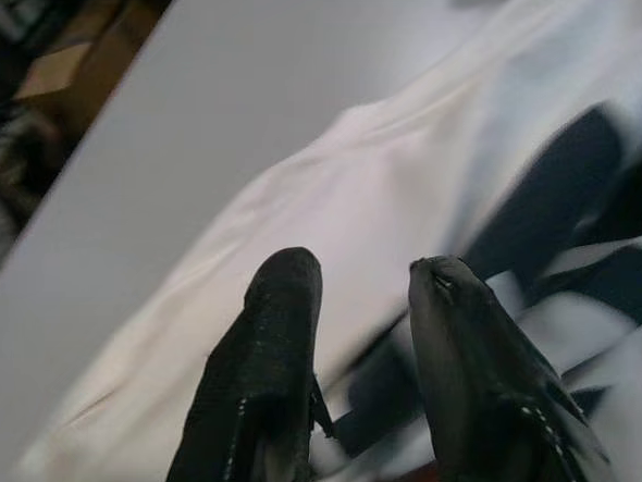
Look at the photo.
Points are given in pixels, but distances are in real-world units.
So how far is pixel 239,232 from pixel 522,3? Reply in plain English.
Around 22.6 cm, point to point.
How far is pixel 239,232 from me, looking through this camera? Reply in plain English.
Roughly 29.2 cm from the viewpoint.
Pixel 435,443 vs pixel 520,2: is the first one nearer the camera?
yes
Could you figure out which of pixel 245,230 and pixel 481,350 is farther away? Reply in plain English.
pixel 245,230
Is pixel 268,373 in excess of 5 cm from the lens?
yes
